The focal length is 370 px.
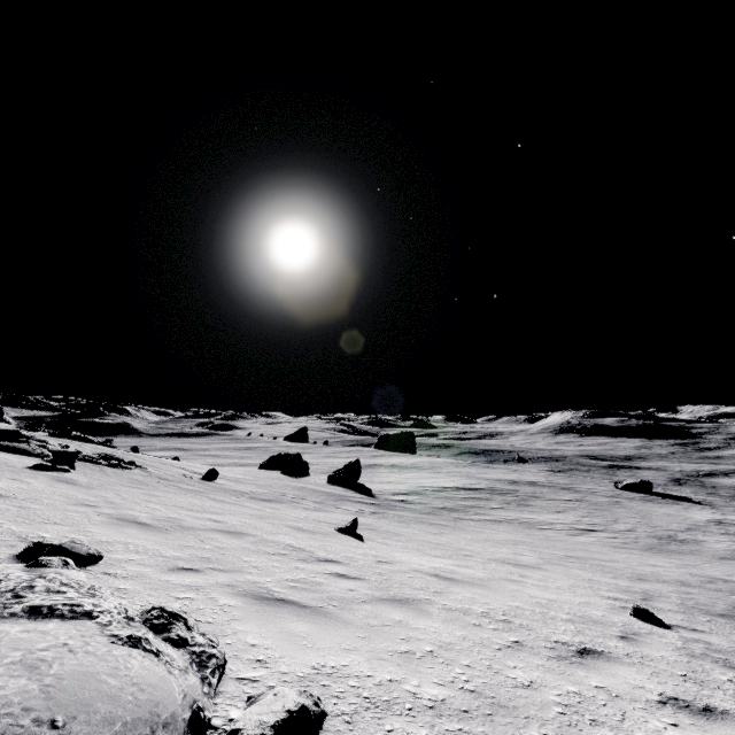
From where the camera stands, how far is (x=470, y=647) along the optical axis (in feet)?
12.2

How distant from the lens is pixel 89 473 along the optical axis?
11508mm

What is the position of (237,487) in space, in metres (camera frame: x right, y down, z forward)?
(-6.28, 5.79, 17.72)

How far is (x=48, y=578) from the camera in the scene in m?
2.74

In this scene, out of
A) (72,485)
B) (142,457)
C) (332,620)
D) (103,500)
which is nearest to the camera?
(332,620)

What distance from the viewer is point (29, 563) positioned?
3.38 m

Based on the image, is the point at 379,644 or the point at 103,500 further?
the point at 103,500

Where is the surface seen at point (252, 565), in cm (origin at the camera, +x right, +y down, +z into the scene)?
(-171, 294, 546)

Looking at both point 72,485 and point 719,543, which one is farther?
point 719,543

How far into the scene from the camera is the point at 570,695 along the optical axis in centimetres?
306

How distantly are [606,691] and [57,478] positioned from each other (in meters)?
11.7

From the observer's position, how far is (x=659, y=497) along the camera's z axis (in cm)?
3241

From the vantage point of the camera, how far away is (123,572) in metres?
3.99

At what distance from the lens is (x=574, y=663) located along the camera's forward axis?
3779 mm

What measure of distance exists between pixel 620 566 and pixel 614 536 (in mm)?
6752

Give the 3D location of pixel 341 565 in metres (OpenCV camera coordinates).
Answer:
(-0.46, 3.53, 6.55)

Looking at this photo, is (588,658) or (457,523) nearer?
(588,658)

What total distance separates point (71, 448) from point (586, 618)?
20.1 meters

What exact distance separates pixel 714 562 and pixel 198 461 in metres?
63.4

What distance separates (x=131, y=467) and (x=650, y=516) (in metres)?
28.7

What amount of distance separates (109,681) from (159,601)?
213 cm

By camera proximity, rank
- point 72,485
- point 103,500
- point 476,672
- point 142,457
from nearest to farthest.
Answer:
point 476,672, point 103,500, point 72,485, point 142,457

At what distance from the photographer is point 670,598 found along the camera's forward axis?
844 centimetres
